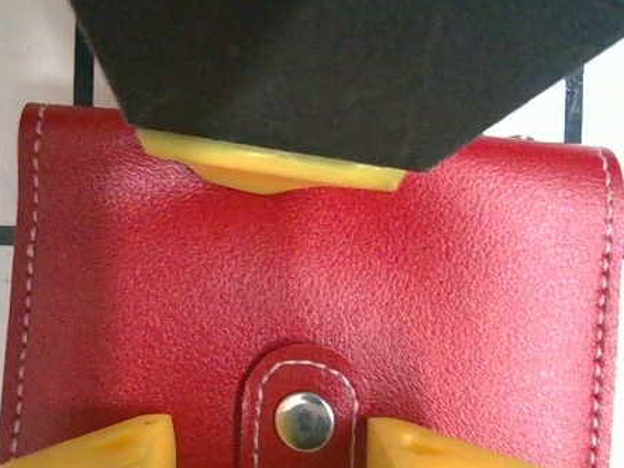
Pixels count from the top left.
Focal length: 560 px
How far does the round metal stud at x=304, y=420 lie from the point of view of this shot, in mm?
90 millimeters.
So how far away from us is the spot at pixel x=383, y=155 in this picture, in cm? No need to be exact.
7 centimeters.
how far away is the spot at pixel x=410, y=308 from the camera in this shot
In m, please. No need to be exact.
0.10 meters.
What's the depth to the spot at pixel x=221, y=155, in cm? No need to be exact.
6 centimeters.
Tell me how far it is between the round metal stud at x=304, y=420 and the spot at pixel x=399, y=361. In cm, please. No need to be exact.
2 centimeters.
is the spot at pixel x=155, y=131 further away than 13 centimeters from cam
No.
